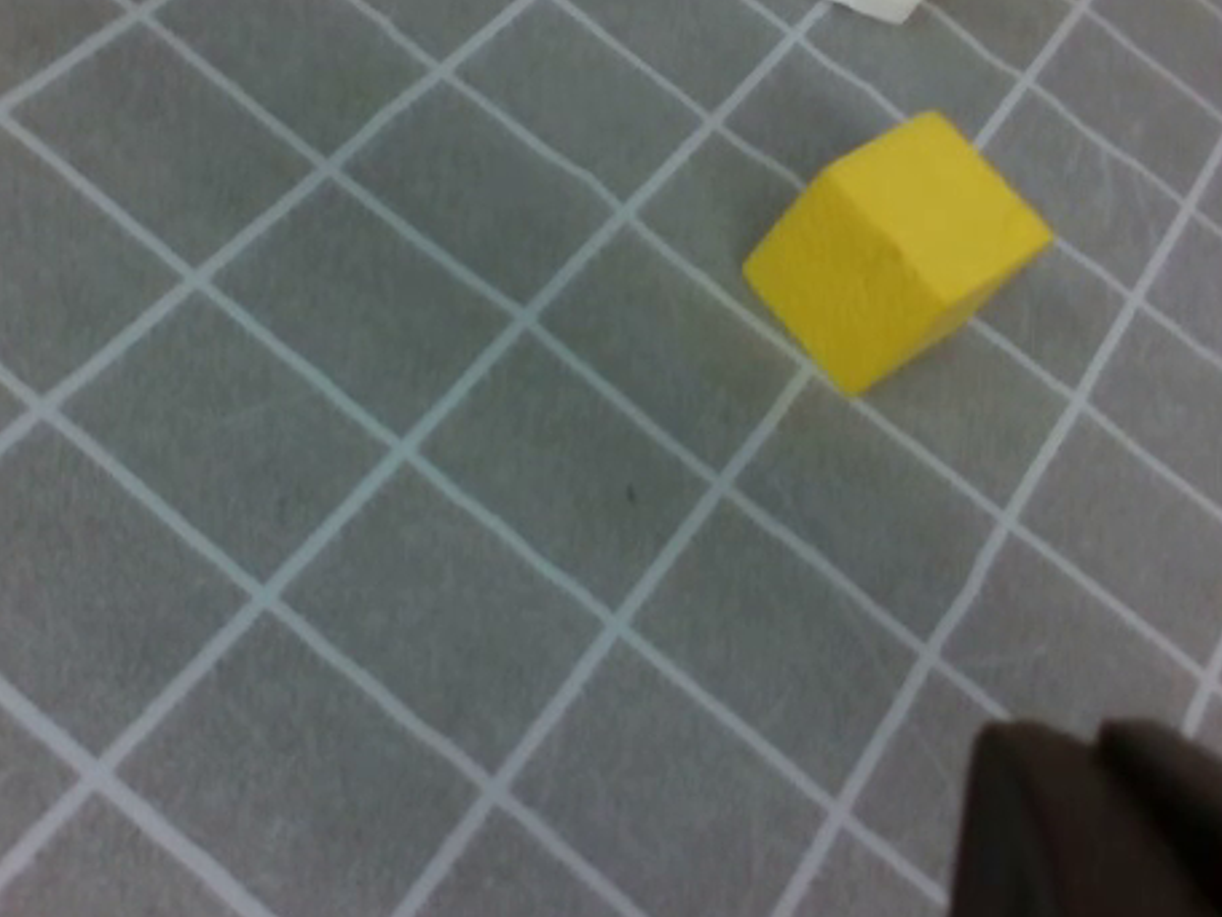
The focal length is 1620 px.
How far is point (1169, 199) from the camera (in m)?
0.39
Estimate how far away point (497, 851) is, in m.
0.26
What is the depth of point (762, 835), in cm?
27.3
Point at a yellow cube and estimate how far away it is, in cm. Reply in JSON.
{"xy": [909, 229], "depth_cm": 30.5}
